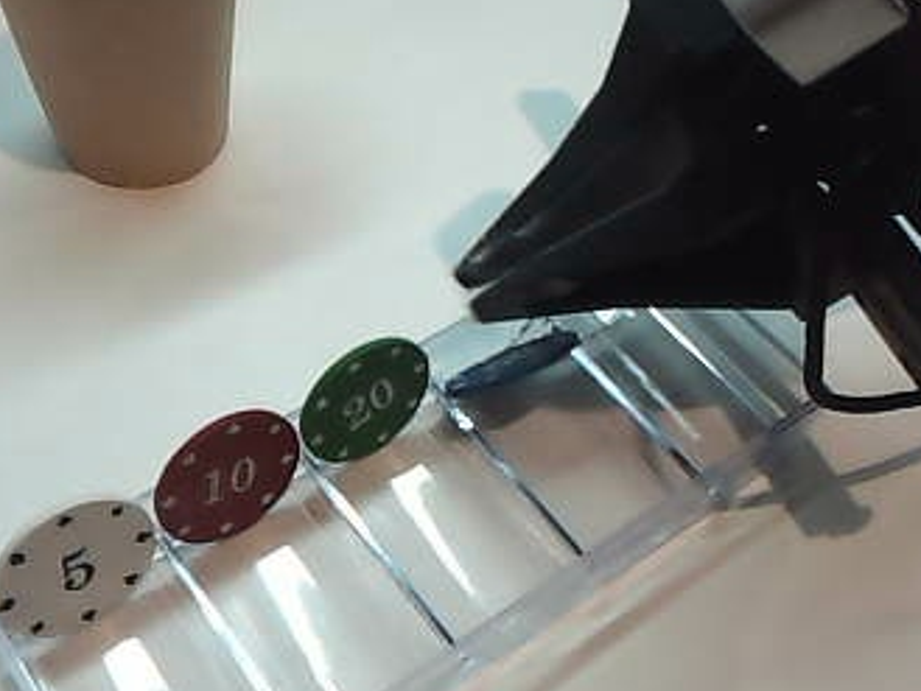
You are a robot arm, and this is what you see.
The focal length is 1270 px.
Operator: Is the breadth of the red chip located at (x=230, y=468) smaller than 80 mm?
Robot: yes
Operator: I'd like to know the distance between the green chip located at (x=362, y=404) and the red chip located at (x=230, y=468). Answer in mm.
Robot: 37
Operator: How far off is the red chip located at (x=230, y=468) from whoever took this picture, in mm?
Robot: 300
